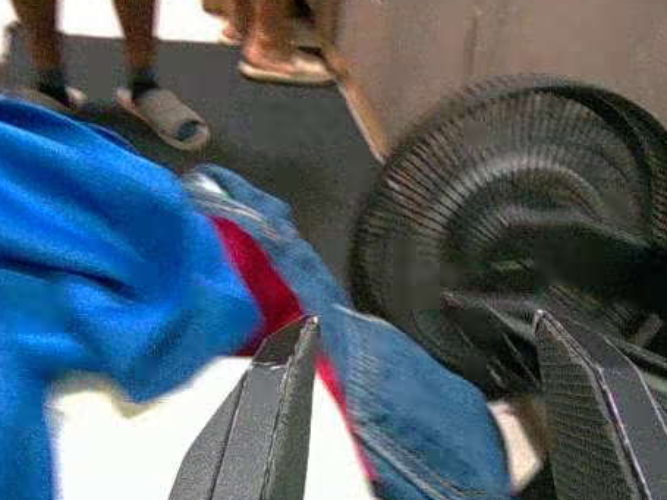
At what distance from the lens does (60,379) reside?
13.9 centimetres

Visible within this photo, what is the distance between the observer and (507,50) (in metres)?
0.908

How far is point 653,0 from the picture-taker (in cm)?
65.8

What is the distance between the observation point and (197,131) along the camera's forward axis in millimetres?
1283

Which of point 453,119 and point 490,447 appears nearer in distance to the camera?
point 490,447

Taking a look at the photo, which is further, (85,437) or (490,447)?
(490,447)

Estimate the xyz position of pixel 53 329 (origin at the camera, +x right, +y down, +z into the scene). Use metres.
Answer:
(-0.065, 0.018, 0.139)

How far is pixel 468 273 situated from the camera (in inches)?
21.80

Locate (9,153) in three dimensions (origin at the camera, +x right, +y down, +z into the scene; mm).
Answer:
(-83, -25, 154)

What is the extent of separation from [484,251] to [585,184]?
11.9 cm

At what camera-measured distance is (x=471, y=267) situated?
0.552 meters

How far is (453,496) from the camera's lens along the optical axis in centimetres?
22.6

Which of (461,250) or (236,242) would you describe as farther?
(461,250)

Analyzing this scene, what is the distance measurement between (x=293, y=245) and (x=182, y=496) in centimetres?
24.3

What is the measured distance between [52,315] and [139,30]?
47.50 inches

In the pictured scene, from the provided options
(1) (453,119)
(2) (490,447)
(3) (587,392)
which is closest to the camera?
(3) (587,392)

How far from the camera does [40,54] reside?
1.163 metres

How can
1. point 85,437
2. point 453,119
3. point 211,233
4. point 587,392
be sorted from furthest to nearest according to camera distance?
1. point 453,119
2. point 211,233
3. point 85,437
4. point 587,392

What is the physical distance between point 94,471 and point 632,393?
0.111m

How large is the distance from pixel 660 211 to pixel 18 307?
0.586 metres

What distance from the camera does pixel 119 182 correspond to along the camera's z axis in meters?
0.161

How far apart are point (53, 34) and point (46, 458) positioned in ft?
3.997

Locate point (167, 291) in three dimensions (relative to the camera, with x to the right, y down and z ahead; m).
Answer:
(-0.043, 0.011, 0.156)
